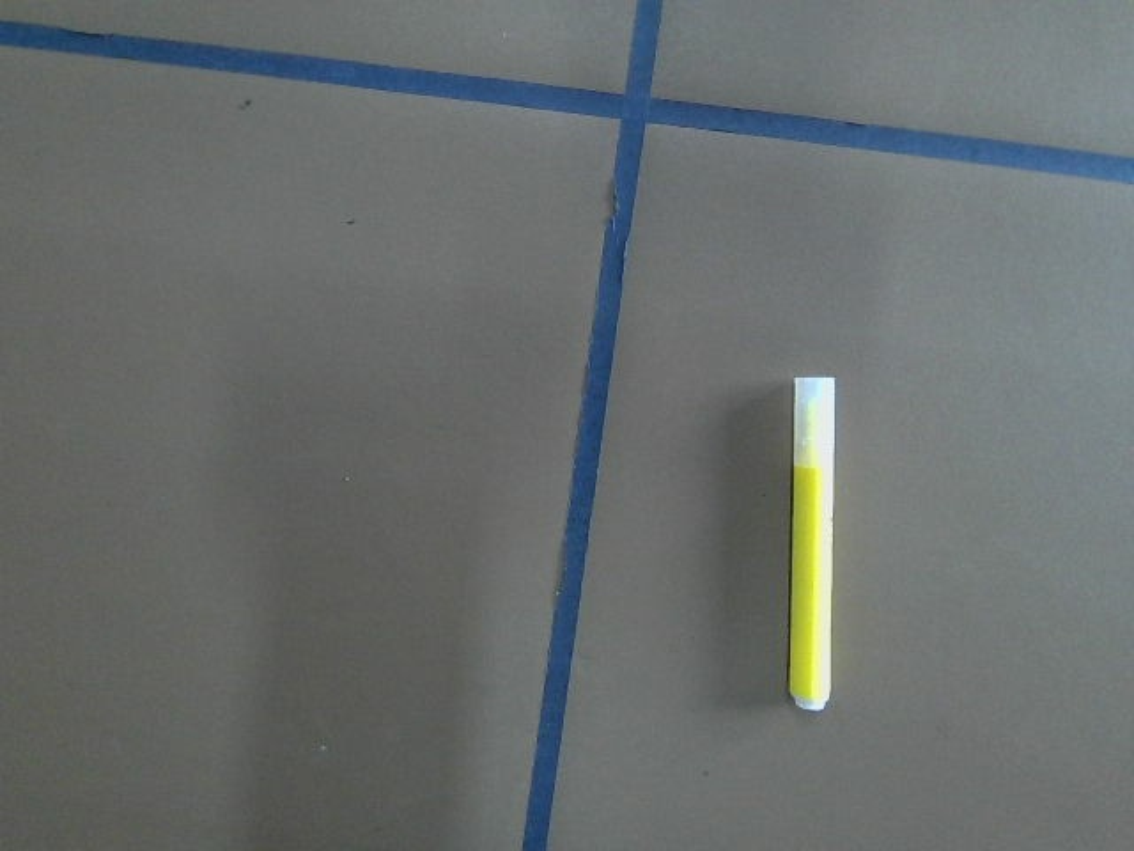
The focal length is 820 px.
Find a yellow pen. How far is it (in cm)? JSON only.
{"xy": [812, 477], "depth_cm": 32.8}
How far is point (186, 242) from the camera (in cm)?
34.1
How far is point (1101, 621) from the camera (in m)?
0.336
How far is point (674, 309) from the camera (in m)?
0.337
